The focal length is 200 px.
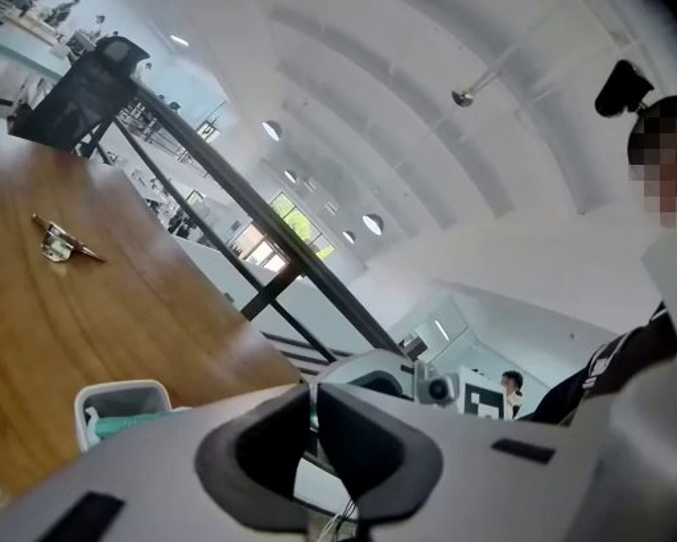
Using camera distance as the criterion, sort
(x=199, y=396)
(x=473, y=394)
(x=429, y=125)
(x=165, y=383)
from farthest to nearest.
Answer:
(x=429, y=125) > (x=199, y=396) > (x=165, y=383) > (x=473, y=394)

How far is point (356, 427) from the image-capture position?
0.074m

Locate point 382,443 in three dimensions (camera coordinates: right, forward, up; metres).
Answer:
(0.020, 0.065, -0.071)

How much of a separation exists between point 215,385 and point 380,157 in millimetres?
4770

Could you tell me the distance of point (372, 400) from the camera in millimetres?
83

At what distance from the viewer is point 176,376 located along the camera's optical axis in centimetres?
22.9

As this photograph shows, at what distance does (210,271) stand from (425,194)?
163.43 inches

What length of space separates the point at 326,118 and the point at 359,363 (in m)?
5.294

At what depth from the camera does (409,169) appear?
3.770 meters

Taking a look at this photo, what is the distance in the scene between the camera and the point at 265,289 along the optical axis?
2.256 ft

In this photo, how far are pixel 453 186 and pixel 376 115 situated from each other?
1881 mm

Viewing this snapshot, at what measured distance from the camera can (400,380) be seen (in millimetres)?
164

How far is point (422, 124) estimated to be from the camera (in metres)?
2.733

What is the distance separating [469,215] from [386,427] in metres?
4.322

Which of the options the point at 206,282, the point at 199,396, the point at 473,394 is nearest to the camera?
the point at 473,394

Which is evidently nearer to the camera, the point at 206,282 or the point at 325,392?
the point at 325,392

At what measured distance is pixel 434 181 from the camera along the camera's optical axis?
138.34 inches

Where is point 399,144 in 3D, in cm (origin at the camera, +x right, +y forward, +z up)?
(119.3, 344.8, 239.6)

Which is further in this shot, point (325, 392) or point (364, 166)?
point (364, 166)

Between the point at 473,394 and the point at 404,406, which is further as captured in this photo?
the point at 473,394

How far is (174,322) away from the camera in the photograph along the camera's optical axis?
1.006 ft

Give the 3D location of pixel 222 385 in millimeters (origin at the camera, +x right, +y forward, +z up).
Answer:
(-215, 299, -218)

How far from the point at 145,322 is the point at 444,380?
1.438 ft
